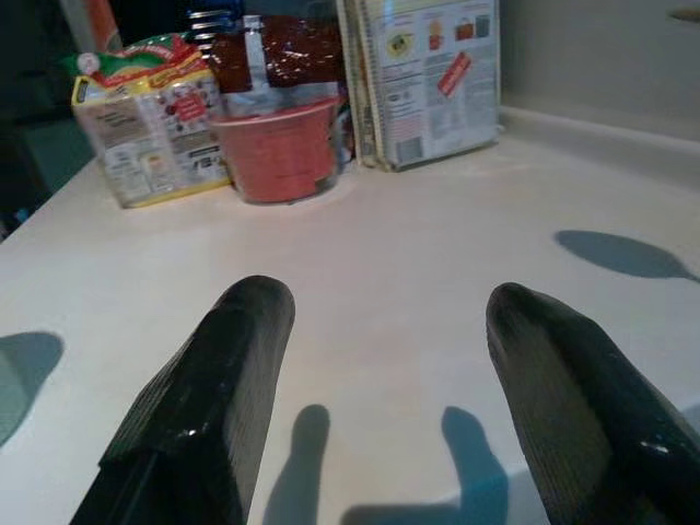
Query: Which is at a greater distance from the camera, the surface at x=198, y=38 or the surface at x=559, y=271?
Result: Looks like the surface at x=198, y=38.
Query: Guess how far the surface at x=393, y=351 is from the lens. No need to be exact.
Result: 21 centimeters or so.
Query: Work out how far the surface at x=85, y=85 is from the camera's viewpoint. No need to be exact.
Result: The surface at x=85, y=85 sits about 43 centimeters away.
Query: what is distance of the surface at x=160, y=168 to the camera
No need to be exact.
Result: Around 46 centimeters.
